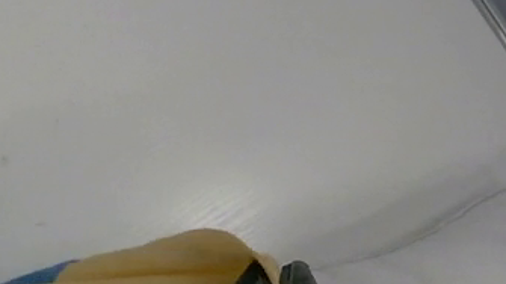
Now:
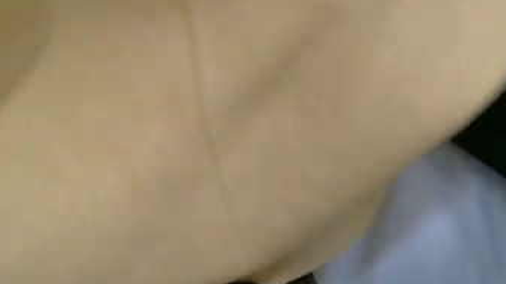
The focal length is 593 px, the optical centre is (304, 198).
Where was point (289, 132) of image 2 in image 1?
out of view
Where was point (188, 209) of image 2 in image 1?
out of view
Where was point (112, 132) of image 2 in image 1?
out of view
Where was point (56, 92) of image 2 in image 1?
out of view
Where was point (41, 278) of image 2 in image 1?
out of view
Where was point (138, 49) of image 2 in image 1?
out of view
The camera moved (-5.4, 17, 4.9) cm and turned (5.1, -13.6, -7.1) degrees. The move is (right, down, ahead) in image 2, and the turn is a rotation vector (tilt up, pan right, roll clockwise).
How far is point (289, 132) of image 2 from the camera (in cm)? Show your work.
In image 1: out of view, so can't triangulate
Estimated depth: about 11.3 cm
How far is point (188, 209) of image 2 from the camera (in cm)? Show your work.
In image 1: out of view, so can't triangulate
Estimated depth: about 11.6 cm
